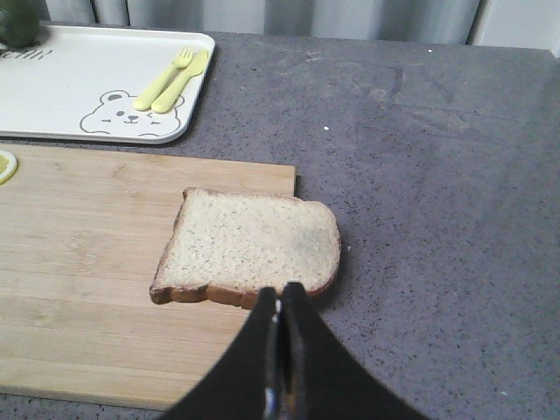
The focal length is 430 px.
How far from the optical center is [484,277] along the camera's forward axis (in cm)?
36.1

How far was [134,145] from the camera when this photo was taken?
47.8cm

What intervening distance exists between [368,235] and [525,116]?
30.1cm

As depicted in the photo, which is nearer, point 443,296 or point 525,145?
point 443,296

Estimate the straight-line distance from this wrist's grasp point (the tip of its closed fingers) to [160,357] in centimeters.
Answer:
20.4

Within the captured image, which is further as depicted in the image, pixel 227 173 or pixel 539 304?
pixel 227 173

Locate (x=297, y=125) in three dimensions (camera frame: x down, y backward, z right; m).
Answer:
(-0.089, -0.515, 0.024)

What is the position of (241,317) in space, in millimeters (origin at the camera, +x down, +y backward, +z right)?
(85, -312, -26)

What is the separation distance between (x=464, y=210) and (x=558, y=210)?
9.2 centimetres

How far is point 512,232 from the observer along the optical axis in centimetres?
39.9

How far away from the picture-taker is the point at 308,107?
54.4 centimetres

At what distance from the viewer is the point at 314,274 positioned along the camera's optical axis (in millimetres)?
321

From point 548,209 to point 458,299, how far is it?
158 mm

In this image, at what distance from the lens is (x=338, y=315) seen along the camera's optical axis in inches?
13.11

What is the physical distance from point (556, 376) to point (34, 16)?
28.91 inches

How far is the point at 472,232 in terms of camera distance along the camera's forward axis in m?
0.398

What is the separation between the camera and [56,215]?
0.377 meters

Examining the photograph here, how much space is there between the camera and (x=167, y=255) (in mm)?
329

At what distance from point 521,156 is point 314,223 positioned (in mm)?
279

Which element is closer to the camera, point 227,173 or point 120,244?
point 120,244

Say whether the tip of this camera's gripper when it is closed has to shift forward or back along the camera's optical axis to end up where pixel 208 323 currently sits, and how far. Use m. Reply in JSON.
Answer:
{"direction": "forward", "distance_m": 0.192}

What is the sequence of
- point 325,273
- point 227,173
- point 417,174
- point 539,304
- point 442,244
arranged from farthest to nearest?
point 417,174 → point 227,173 → point 442,244 → point 539,304 → point 325,273

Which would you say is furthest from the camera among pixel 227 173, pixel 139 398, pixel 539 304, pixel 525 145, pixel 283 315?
pixel 525 145

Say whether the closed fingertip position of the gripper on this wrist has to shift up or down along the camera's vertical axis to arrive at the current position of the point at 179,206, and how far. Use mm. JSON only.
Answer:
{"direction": "up", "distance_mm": 26}

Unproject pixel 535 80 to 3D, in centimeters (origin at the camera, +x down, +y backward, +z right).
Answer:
(-16.7, -60.6, 36.0)

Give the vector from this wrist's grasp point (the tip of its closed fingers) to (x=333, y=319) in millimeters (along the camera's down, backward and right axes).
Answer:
(60, -214, 40)

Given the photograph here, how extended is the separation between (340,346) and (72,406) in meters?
0.269
